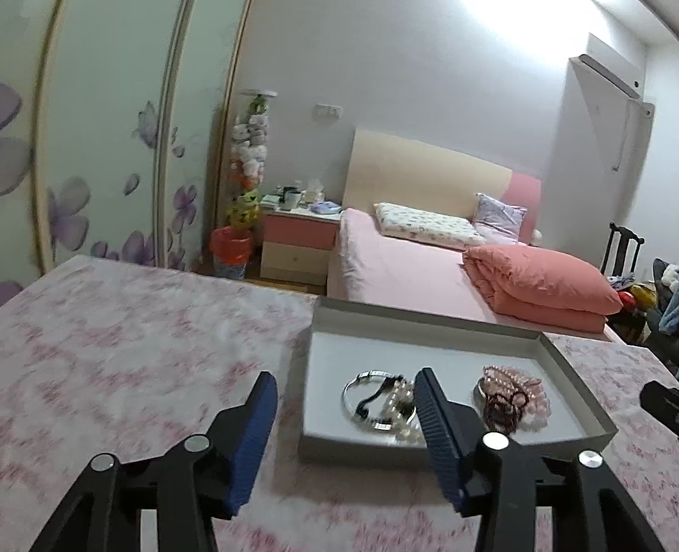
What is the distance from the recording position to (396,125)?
2.10 m

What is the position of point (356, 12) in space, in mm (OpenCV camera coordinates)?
(102, -1813, 1769)

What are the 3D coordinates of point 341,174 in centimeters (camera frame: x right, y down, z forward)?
(1.5, -69.4, 222.6)

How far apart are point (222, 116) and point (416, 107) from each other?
1.30 meters

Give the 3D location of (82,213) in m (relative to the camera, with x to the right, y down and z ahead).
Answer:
(-0.839, -0.216, 0.847)

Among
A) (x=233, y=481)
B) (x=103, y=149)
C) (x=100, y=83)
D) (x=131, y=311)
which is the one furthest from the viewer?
(x=103, y=149)

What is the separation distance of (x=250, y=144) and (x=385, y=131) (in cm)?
89.8

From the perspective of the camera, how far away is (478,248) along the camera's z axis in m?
1.55

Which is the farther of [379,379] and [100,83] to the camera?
[100,83]

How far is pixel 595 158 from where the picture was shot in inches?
85.16

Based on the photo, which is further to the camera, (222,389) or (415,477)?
(222,389)

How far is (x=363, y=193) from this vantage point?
2210 mm

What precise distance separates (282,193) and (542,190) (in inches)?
78.74

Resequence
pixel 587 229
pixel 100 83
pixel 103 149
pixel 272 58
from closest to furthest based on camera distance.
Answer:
pixel 100 83, pixel 103 149, pixel 272 58, pixel 587 229

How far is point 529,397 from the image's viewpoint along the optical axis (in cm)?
30.8

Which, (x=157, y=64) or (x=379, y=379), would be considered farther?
(x=157, y=64)

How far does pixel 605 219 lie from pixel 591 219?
20.5 cm

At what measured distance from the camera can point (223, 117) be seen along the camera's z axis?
1.94 m

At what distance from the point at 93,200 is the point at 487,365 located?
1.20m

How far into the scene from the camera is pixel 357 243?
1689 millimetres

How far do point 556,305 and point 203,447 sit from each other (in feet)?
4.77

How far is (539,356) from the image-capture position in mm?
402

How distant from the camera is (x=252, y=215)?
6.811 feet
